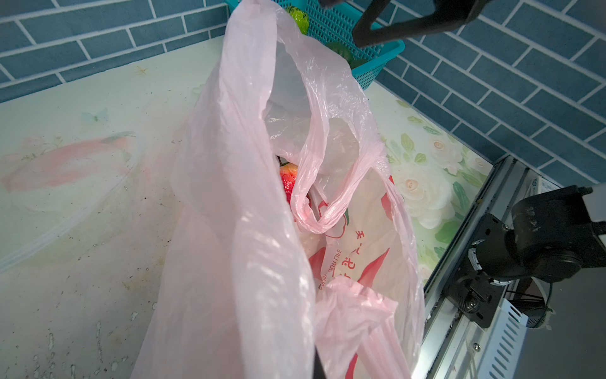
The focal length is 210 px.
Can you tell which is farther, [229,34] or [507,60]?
[507,60]

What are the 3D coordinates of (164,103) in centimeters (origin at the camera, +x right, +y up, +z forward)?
(-26.4, 19.5, 42.8)

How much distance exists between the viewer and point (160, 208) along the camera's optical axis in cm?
33.0

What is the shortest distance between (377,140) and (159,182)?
335 mm

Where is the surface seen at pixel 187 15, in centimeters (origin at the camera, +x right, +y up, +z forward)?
(-26.0, 42.9, 51.0)

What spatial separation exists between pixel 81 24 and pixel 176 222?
41.7 cm

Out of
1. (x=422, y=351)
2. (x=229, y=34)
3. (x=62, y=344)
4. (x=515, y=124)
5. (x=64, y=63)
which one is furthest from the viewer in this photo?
(x=515, y=124)

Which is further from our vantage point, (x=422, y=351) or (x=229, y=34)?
(x=422, y=351)

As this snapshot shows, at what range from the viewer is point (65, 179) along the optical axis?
0.330m

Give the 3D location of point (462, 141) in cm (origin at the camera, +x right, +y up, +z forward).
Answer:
(44.8, 16.1, 56.6)

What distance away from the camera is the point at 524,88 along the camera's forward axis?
44.9 centimetres

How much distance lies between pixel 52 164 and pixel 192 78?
0.288 m

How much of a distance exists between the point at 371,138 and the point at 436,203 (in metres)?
0.294

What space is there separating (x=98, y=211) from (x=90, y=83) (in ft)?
0.940

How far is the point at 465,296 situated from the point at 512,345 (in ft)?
0.284

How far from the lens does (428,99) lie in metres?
0.569

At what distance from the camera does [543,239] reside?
0.799 feet

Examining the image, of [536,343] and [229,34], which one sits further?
[536,343]

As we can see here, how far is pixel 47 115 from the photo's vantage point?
37.7 centimetres

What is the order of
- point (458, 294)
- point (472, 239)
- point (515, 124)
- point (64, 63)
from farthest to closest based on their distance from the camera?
point (515, 124)
point (64, 63)
point (472, 239)
point (458, 294)

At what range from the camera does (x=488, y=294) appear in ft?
1.088

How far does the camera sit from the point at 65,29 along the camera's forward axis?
39.2 centimetres

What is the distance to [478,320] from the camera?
315mm
